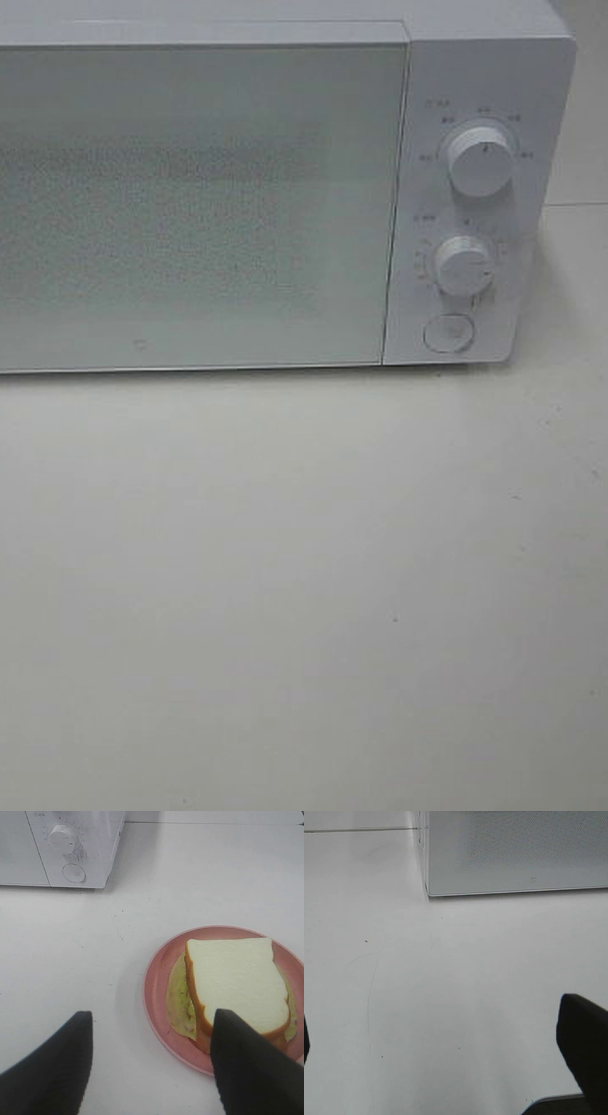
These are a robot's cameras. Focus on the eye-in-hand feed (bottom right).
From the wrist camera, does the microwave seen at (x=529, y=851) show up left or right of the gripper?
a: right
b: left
a
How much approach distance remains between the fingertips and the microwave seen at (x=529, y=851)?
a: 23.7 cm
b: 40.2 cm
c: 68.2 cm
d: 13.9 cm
b
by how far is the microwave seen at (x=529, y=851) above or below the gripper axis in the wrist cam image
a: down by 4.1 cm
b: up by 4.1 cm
b
